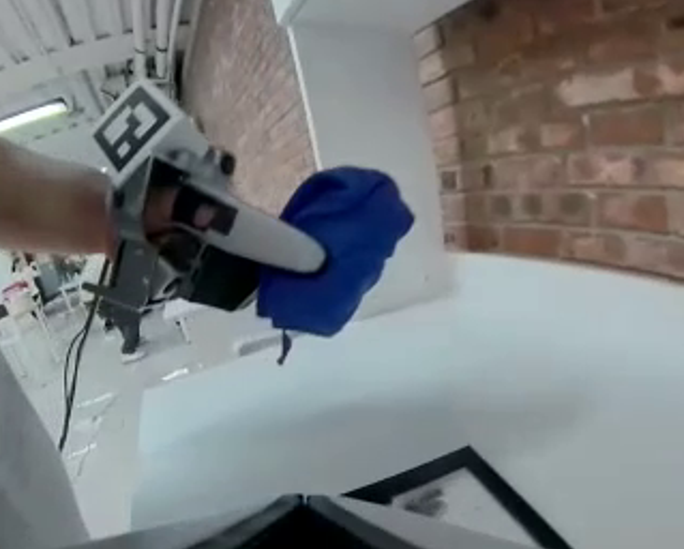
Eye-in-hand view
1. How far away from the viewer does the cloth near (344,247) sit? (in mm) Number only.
208
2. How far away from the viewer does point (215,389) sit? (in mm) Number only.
395
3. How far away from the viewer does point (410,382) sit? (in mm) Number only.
349
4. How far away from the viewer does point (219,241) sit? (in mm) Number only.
198
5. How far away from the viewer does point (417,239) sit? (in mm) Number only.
614
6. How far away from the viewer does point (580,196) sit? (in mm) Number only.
453
